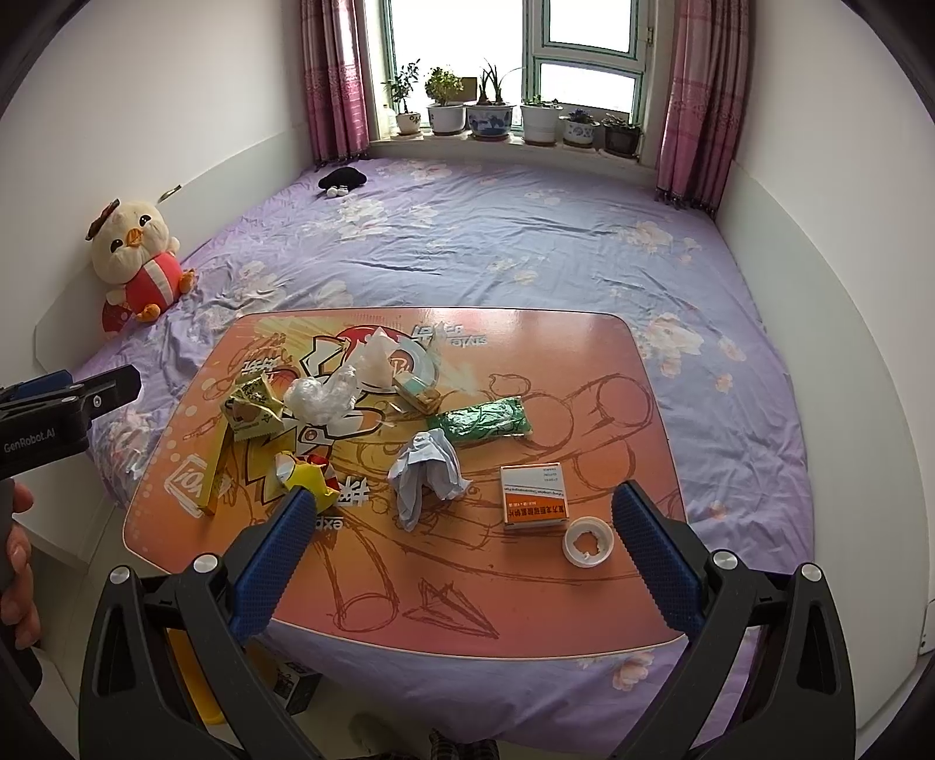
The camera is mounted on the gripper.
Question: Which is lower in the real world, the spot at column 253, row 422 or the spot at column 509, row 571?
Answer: The spot at column 509, row 571

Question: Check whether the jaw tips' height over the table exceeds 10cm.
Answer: Yes

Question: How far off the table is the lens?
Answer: Around 27.1cm

